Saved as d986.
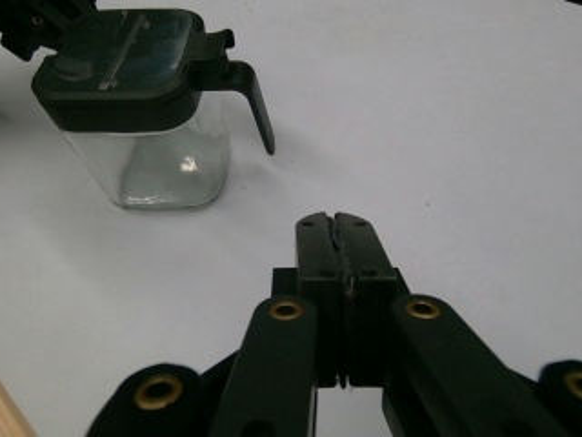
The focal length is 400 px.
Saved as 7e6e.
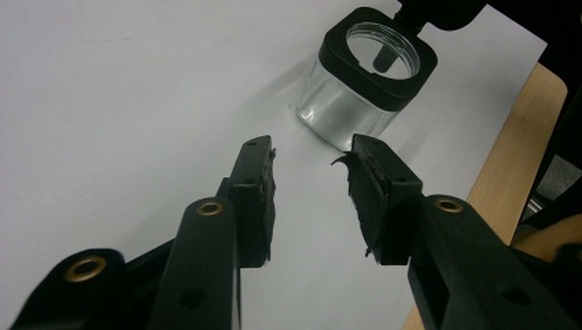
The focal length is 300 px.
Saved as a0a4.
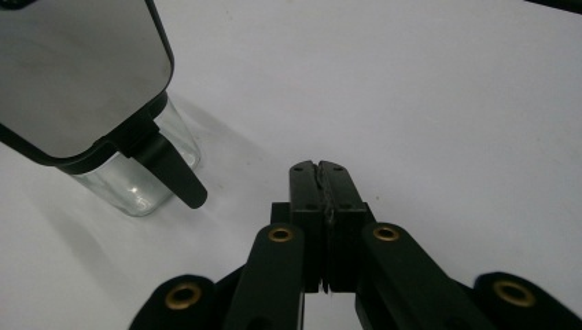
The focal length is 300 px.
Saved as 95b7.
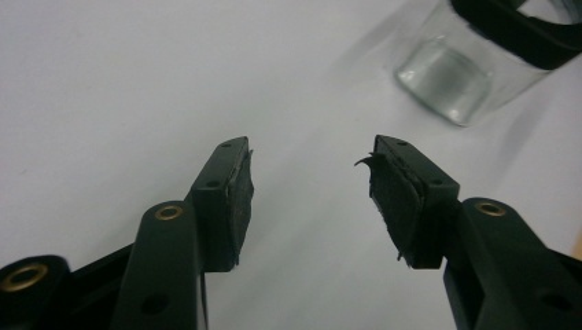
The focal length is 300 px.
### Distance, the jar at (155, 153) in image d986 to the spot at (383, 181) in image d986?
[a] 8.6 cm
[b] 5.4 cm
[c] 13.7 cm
c

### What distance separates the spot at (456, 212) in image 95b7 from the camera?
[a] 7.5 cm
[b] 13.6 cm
a

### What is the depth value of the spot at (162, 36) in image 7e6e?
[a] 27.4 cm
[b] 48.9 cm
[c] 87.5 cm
a

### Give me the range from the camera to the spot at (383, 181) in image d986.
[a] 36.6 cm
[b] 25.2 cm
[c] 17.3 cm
b

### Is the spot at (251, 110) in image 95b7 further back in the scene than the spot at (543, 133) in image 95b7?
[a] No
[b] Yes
a

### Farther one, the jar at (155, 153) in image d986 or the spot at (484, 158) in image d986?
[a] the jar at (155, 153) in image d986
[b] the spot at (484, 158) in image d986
b

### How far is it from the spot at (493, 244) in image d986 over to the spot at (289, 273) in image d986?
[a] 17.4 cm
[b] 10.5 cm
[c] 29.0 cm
a

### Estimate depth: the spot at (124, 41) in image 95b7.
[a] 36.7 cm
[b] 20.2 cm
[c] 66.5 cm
b

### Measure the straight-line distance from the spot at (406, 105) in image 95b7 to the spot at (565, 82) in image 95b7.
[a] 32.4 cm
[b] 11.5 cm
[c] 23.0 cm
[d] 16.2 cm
d

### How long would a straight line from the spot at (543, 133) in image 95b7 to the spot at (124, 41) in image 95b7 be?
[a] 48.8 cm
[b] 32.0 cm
b

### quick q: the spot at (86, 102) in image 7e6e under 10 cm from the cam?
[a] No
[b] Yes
a

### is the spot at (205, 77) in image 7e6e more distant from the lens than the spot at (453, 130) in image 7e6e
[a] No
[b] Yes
a

